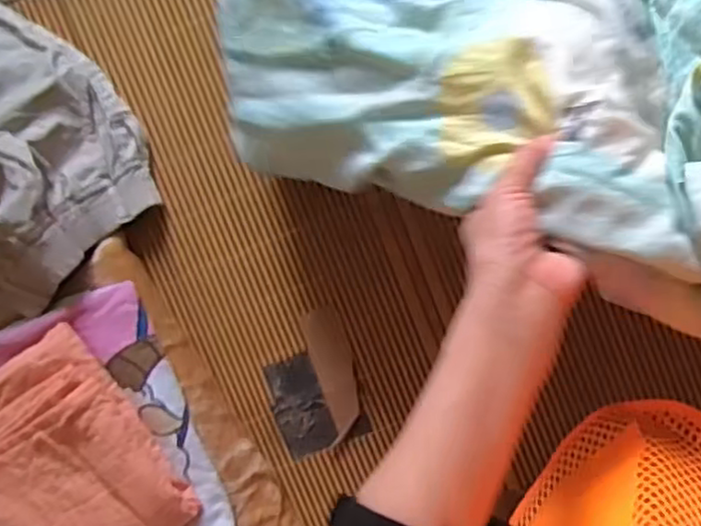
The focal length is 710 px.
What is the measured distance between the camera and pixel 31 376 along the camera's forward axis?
2.476 feet

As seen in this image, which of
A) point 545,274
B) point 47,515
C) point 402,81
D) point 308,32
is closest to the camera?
point 545,274

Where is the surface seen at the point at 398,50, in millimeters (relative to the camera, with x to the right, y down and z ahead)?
(35, -133, 483)

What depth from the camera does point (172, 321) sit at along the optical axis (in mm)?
826

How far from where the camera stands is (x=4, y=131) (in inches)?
30.49

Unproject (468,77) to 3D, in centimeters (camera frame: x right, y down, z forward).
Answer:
(7.3, -10.7, 44.0)

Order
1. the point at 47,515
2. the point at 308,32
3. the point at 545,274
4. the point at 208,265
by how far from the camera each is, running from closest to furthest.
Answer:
1. the point at 545,274
2. the point at 308,32
3. the point at 47,515
4. the point at 208,265

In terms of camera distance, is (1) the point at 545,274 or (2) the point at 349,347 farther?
(2) the point at 349,347

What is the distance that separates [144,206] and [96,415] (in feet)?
0.734

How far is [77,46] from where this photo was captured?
2.761 feet

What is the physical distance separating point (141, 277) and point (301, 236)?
0.589ft

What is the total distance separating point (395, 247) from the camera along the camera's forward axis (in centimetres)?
78.0

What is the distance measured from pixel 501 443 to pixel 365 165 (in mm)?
228

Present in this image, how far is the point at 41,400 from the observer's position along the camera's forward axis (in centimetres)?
74.7

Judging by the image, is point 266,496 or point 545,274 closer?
point 545,274

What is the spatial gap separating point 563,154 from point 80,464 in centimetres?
57.6

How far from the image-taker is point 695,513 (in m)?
0.366

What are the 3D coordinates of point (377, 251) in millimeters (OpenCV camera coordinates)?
(33, -8, 781)

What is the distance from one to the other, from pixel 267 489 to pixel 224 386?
0.404 ft

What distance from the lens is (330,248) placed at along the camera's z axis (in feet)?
2.572

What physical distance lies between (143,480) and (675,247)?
1.841 feet

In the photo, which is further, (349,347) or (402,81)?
(349,347)

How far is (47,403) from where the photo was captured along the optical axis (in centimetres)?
74.0
